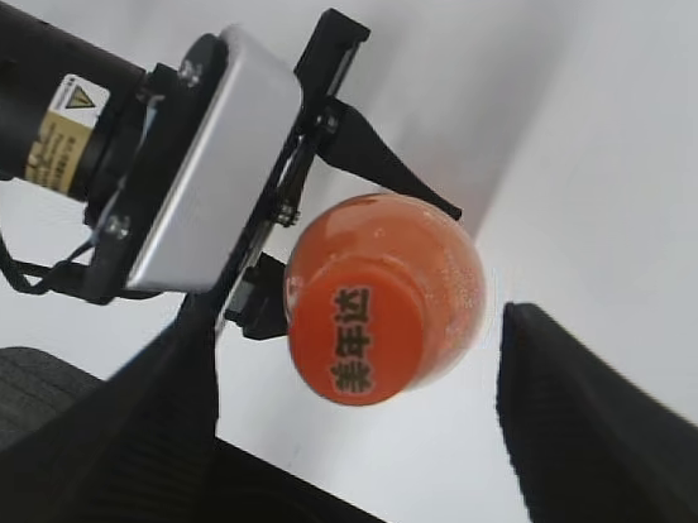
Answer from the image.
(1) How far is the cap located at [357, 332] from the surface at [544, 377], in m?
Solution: 0.043 m
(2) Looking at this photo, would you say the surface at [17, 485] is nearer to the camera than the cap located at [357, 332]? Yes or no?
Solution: Yes
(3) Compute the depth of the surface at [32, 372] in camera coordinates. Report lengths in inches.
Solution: 52.6 in
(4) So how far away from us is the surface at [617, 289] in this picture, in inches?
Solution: 13.4 in
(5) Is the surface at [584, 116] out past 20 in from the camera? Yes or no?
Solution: No
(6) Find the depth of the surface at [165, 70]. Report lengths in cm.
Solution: 21.3 cm
